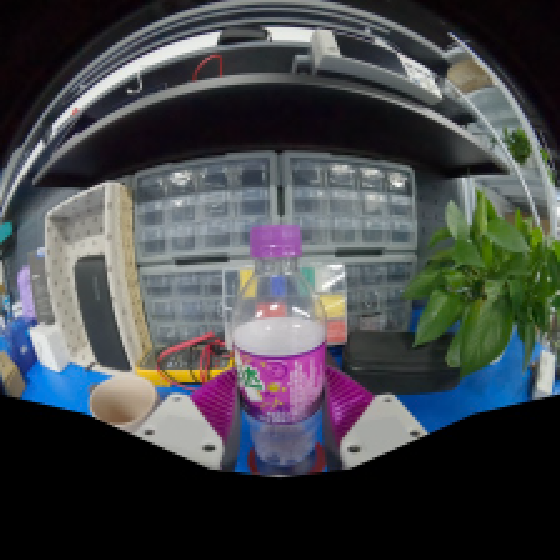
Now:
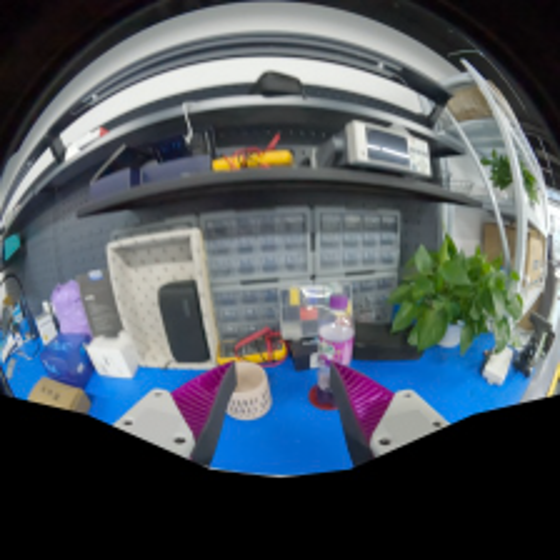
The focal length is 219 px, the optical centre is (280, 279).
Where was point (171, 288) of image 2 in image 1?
[83, 262]
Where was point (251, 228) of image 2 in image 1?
[191, 183]
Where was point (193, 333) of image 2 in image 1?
[107, 327]
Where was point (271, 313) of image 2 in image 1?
[220, 311]
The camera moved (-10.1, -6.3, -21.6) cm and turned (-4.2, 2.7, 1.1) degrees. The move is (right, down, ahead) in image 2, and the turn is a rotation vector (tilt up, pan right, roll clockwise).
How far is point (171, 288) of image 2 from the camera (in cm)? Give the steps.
Same point in image 1: (83, 262)
Lens distortion: too large to triangulate
Estimated depth ~ 45.0 cm
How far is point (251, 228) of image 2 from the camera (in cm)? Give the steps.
Same point in image 1: (191, 183)
Lens distortion: too large to triangulate
Estimated depth ~ 52.6 cm
